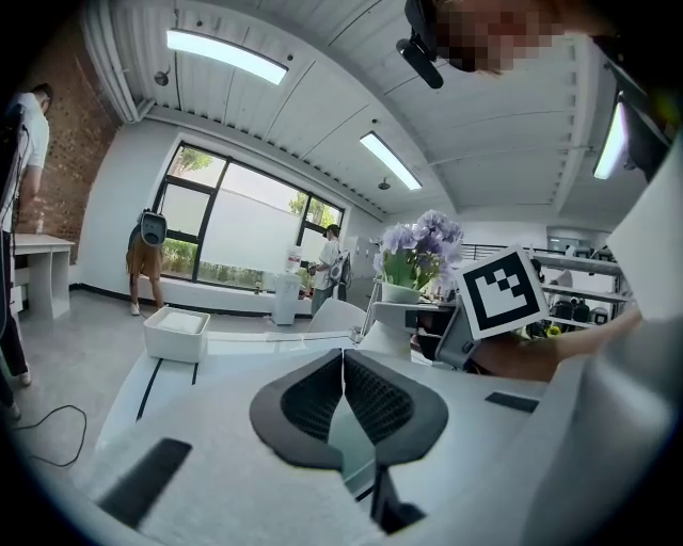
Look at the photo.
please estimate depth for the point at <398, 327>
I'd estimate 0.167 m.
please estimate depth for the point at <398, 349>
I'd estimate 0.193 m.
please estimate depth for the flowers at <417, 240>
I'd estimate 0.201 m.
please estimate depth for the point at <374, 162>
I'd estimate 2.280 m.
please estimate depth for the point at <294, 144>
I'd estimate 2.124 m.
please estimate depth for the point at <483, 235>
I'd estimate 2.714 m.
